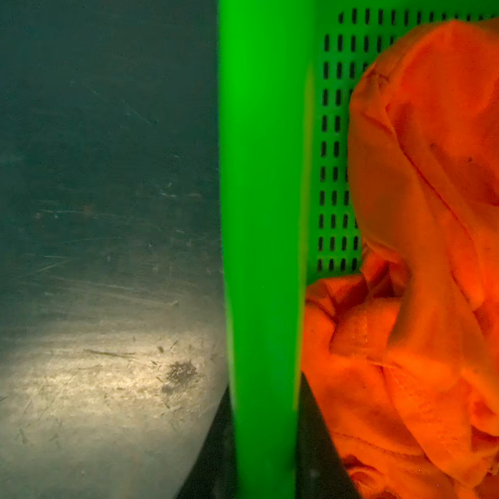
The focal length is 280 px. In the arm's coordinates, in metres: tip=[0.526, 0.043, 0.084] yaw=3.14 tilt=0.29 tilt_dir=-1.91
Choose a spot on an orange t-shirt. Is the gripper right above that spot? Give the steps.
Orange t-shirt: at (484, 216)
Spot straight below the gripper: (242, 304)
Error right in the image ≈ 0.101 m
Error up in the image ≈ 0.051 m
Image right, in the arm's axes = (cos(yaw), sin(yaw)) = (cos(3.14), sin(3.14)) = (-1.000, 0.002)
Image up, in the arm's axes = (-sin(yaw), cos(yaw)) = (-0.002, -1.000)
Move = error right * image right + error up * image up = 0.101 * (-1.000, 0.002) + 0.051 * (-0.002, -1.000) = (-0.101, -0.051) m
Goal = tip + move = (0.526, 0.043) + (-0.101, -0.051) = (0.425, -0.008) m
Length of the move = sqrt((-0.101)^2 + (-0.051)^2) = 0.113 m
Lined up (within 0.02 m)? 0.113 >= 0.02, so no
